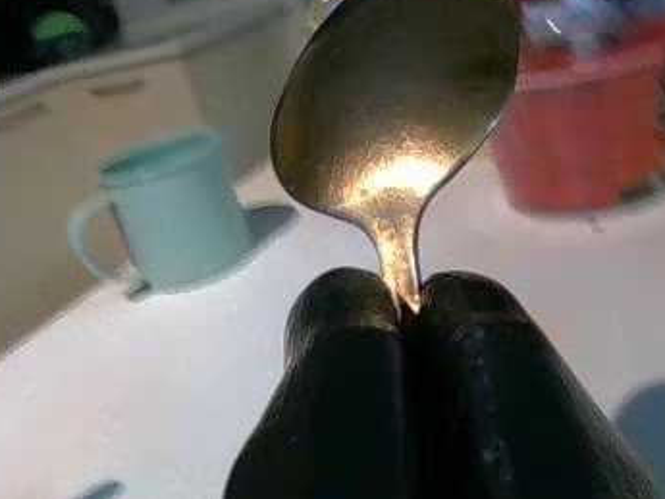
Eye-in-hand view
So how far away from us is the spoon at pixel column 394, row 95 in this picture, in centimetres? 12.0
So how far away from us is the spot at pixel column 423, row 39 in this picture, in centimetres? 12.2
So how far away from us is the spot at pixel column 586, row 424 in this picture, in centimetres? 6.6
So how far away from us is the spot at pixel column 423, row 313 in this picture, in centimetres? 9.6
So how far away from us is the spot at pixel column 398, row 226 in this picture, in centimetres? 11.5
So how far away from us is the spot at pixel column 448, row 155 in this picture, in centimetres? 11.7
